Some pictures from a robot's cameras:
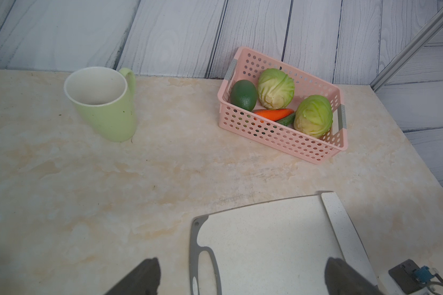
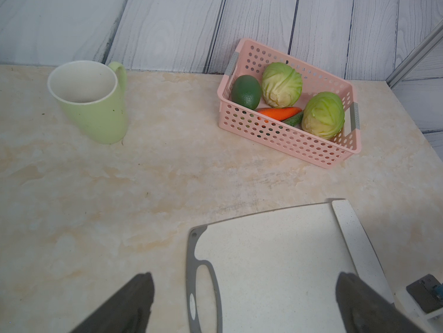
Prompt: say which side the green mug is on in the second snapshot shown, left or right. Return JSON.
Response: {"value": "left"}

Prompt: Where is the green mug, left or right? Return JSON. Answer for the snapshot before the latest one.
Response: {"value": "left"}

